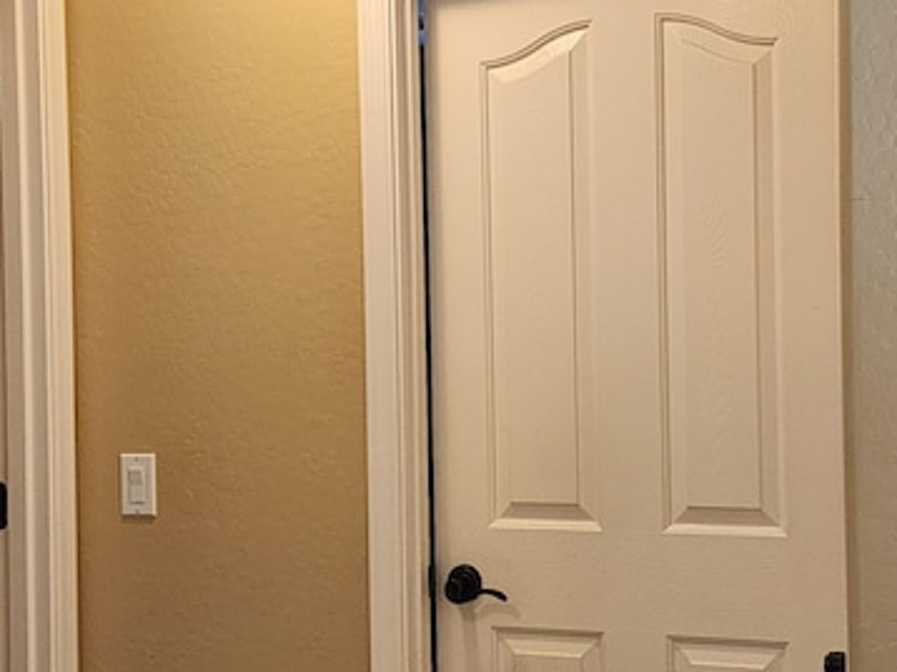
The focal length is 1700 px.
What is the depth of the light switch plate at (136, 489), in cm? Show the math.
Endpoints: (138, 453), (138, 518)
Actual size ≈ 12.1 cm
Size in the image = 518 - 453 = 65 px
Distance from the camera = focal length × actual size / size in the image = 1700 × 12.1 / 65 = 316.5 cm
